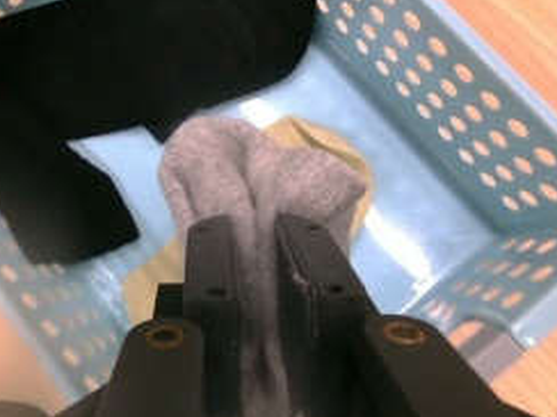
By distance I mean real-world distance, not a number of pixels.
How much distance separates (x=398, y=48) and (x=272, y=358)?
0.577 ft

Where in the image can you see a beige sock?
[320,137]

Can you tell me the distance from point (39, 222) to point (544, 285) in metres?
0.224

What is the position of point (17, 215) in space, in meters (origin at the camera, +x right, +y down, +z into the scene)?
(-0.132, 0.003, 0.235)

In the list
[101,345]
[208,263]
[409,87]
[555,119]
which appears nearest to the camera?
[208,263]

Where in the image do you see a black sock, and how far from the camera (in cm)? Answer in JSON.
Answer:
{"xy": [103, 58], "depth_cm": 27.1}

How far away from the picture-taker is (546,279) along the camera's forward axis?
0.649ft

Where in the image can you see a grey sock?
(254, 176)

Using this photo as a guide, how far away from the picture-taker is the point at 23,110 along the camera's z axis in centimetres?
26.3

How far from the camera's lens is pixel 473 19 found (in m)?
0.289

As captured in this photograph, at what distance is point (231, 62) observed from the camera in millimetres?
267

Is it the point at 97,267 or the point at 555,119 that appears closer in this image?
the point at 555,119

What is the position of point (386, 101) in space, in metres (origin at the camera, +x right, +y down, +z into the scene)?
(0.056, -0.057, 0.277)

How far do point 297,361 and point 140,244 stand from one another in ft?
0.652

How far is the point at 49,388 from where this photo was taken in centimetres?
26.3

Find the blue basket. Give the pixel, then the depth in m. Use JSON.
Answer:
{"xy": [526, 199], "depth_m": 0.239}

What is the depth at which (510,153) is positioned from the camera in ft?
0.741

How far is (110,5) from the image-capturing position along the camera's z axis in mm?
269

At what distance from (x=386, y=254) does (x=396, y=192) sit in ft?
0.108

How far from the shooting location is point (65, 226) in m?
0.249

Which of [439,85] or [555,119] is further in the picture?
[439,85]
